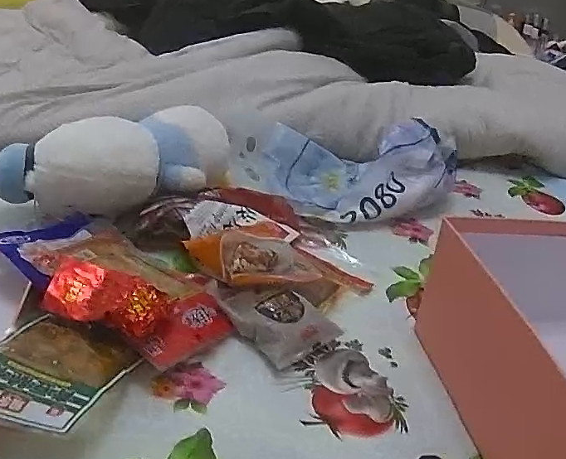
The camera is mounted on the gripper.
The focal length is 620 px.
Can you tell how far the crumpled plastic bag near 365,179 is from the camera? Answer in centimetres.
About 69.9 cm.

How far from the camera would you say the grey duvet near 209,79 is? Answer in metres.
About 0.801 m.

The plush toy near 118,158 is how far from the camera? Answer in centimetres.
About 59.5 cm.

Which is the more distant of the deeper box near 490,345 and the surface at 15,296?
The surface at 15,296.

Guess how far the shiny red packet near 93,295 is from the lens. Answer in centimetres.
About 46.7 cm.

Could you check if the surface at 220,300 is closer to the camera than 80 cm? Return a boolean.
True

